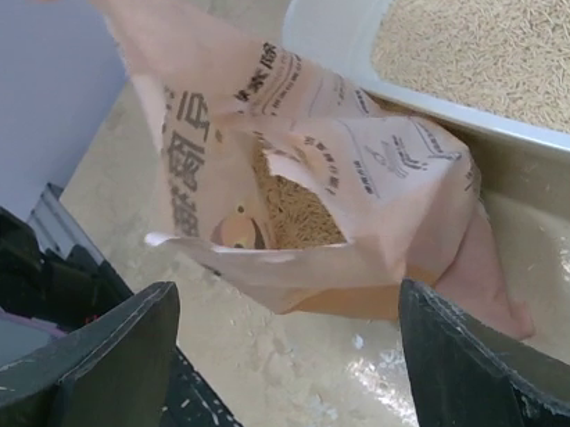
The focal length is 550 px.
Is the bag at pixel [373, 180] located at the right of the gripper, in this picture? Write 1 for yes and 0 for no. 1
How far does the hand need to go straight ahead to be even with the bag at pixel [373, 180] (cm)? 9.6 cm
